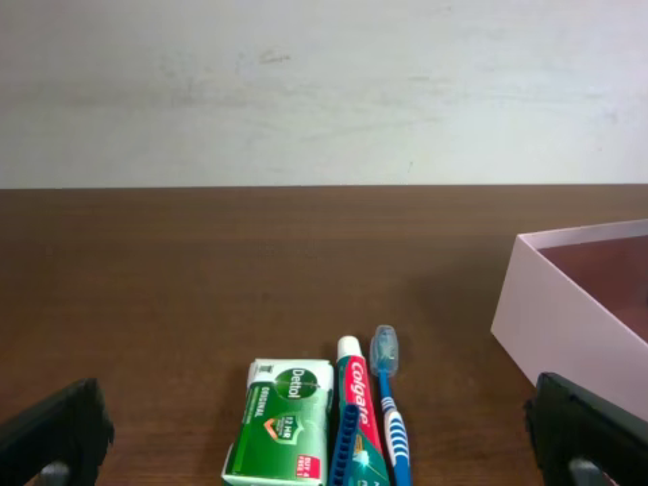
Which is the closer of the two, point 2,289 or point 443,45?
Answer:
Point 2,289
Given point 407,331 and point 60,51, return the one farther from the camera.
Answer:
Point 60,51
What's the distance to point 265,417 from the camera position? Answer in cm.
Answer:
25.1 cm
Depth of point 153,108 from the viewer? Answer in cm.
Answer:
55.4 cm
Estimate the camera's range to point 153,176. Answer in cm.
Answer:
60.0 cm
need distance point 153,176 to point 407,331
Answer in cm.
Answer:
41.8 cm
